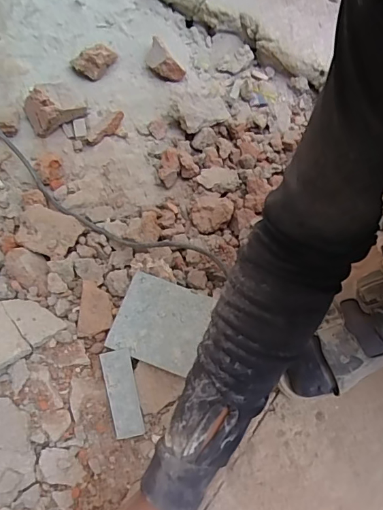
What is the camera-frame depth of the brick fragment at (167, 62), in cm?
66.8
